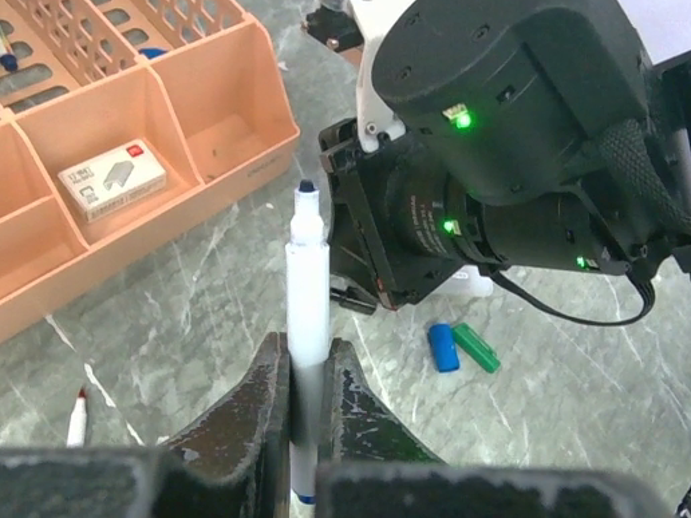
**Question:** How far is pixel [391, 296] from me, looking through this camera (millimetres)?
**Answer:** 297 mm

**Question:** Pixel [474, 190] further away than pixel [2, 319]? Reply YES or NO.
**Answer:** NO

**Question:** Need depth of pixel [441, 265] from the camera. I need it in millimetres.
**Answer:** 313 mm

